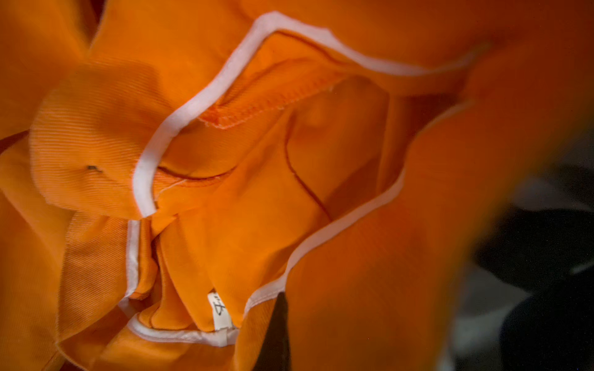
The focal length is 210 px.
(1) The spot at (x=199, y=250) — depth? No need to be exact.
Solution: 14 centimetres or so.
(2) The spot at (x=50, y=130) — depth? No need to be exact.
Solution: 9 centimetres or so.
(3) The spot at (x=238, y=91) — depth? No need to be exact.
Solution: 9 centimetres or so.
